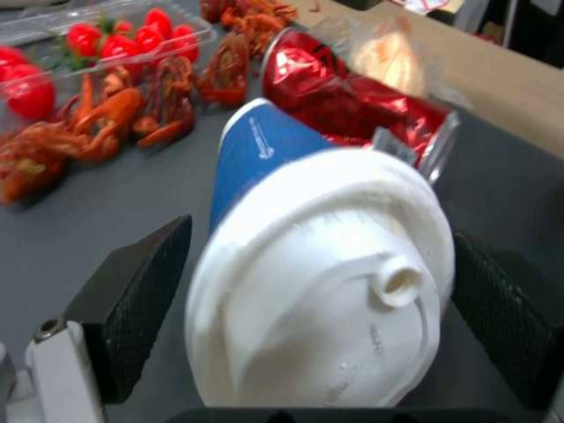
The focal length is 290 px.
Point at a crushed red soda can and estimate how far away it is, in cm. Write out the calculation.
Location: (345, 104)
Edge pixels: (264, 58), (448, 156)
Apparent span = √((448 − 264)² + (156 − 58)²) = 208 px
True span ≈ 14.8 cm
Distance from the camera = focal length × true span ÷ apparent span = 290 × 14.8 ÷ 208 = 20.6 cm
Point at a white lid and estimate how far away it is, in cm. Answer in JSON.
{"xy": [322, 281], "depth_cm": 8.1}
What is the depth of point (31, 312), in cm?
15.1
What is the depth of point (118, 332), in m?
0.071
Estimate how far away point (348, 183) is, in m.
0.087
